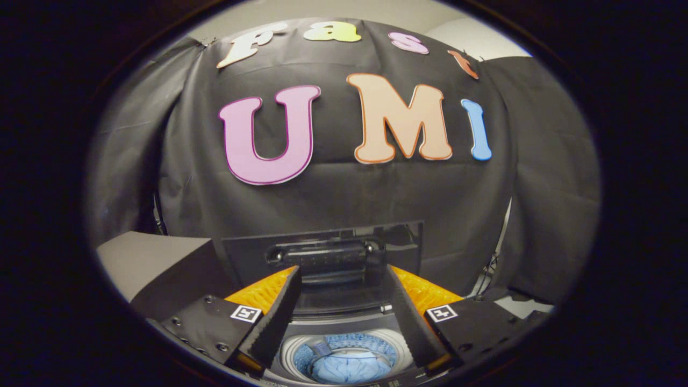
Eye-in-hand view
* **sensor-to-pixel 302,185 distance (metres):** 0.452
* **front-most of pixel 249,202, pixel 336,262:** pixel 336,262
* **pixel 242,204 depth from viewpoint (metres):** 0.444
